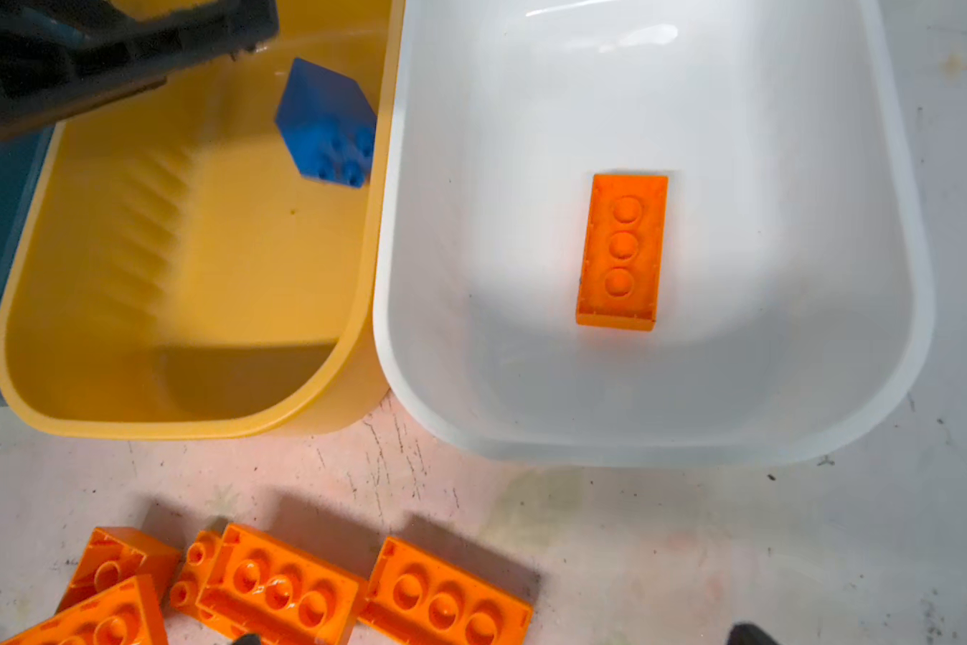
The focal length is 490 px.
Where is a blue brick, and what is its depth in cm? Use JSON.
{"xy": [323, 119], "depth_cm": 23.2}
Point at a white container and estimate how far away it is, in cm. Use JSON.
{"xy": [687, 54], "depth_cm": 23.8}
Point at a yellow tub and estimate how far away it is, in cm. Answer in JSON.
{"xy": [185, 319], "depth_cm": 25.9}
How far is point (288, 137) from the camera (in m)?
0.236
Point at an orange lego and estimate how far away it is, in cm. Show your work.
Location: (620, 278)
Edges: (614, 327), (629, 175)
Size in pixels = sqrt((629 - 614)**2 + (327 - 175)**2) = 153 px
Physical size ~ 6.5 cm
Depth = focal length * physical size / size in pixels = 490 * 6.5 / 153 = 20.8 cm
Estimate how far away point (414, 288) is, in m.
0.184
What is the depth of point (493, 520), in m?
0.206
